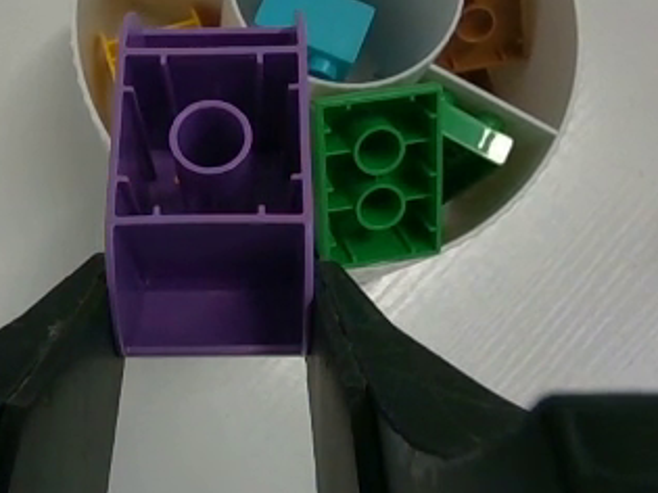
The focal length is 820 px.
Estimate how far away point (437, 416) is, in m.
0.08
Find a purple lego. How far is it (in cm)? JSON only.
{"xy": [209, 226], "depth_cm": 12.7}
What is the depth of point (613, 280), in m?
0.32
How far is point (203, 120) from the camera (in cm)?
14.2
